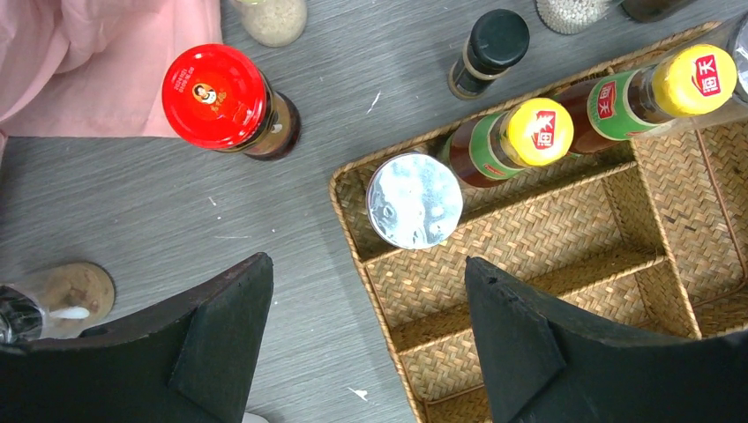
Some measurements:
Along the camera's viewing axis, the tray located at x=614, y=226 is 37.3 centimetres out.
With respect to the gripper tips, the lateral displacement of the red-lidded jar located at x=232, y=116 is 8.6 centimetres to the left.
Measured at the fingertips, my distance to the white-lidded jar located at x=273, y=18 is 28.3 centimetres.
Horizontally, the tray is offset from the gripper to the right.
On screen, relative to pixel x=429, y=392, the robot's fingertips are higher.
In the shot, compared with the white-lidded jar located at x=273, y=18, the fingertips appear lower.
